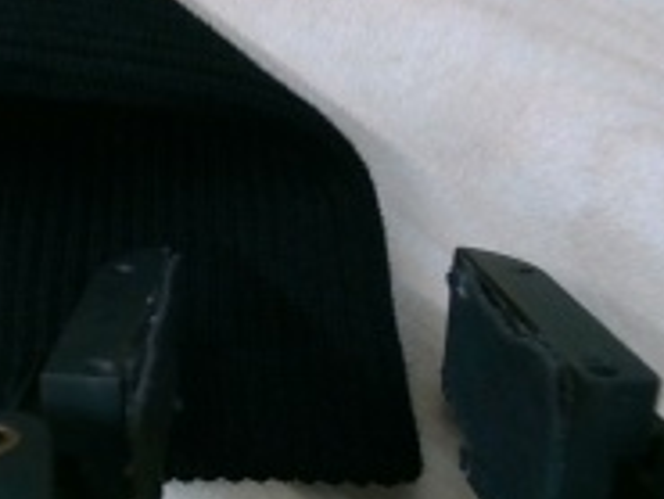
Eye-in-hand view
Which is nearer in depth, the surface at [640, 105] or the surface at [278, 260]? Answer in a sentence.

In the comparison between the surface at [640, 105] and the surface at [278, 260], the closer to the camera is the surface at [278, 260].

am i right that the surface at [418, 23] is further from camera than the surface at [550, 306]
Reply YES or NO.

YES

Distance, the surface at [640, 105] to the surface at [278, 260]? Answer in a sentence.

The distance separating the surface at [640, 105] and the surface at [278, 260] is roughly 6 centimeters.

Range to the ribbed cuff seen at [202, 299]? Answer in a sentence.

The ribbed cuff seen at [202, 299] lies at roughly 10 centimeters from the camera.

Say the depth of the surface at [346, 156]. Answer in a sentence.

The surface at [346, 156] has a depth from the camera of 11 centimeters.

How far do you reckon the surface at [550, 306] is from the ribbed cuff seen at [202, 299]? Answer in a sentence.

The surface at [550, 306] and the ribbed cuff seen at [202, 299] sit about 4 centimeters from each other.

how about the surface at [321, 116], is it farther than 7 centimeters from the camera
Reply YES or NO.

YES

